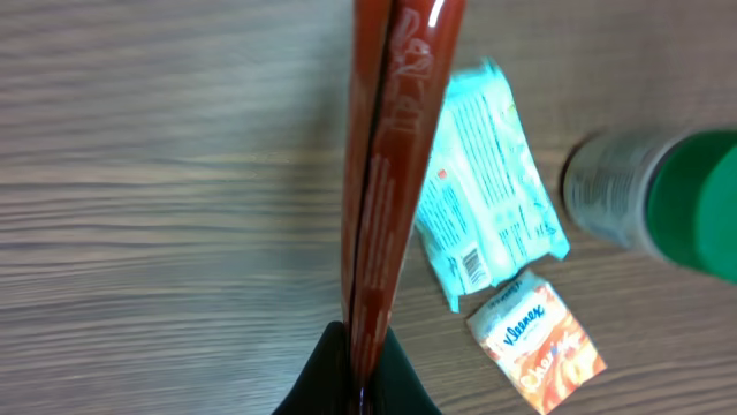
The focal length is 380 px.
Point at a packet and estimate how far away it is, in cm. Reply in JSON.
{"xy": [531, 336], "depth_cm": 21.7}
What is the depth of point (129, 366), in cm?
20.8
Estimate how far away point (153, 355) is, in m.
0.210
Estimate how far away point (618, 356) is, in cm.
26.1
